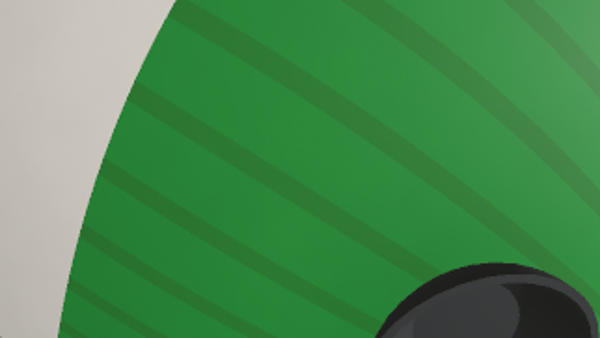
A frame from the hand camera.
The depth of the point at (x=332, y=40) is twelve centimetres.
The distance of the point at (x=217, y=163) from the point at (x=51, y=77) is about seven centimetres.
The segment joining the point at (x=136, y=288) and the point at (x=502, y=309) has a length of fifteen centimetres.
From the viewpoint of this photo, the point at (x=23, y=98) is thirteen centimetres away.
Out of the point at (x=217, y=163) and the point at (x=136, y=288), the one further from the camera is the point at (x=136, y=288).
